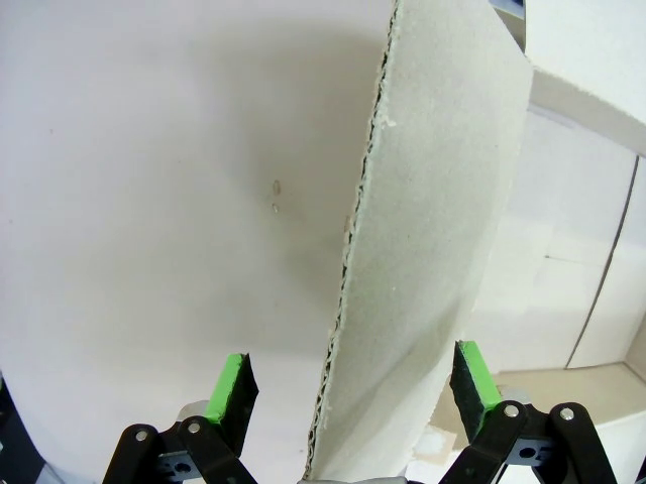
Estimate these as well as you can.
Looking at this photo, what's the depth of the point at x=566, y=130, in inches?
9.8 inches
Looking at this photo, what's the depth of the point at x=218, y=262, in inches?
10.6 inches
Looking at this photo, what's the depth of the point at x=527, y=213, in inches?
10.6 inches
Looking at this photo, what's the depth of the point at x=24, y=394, in inches?
12.3 inches
Looking at this photo, what's the depth of the point at x=489, y=304, in inches?
11.6 inches
Looking at this photo, what's the depth of the point at x=248, y=184, in inches?
9.9 inches
Estimate the real-world distance between the point at x=218, y=262 and the point at x=566, y=130. I need it in inches.
12.0 inches
i need the depth for the point at x=61, y=37
I need it in inches.
7.8 inches
